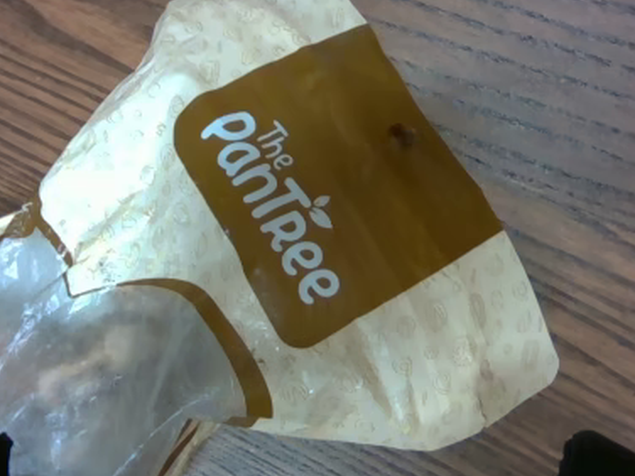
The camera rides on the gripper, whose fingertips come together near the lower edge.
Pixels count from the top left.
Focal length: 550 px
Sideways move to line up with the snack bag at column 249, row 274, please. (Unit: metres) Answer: 0.012 metres left
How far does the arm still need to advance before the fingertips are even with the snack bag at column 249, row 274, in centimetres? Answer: 4.2 centimetres
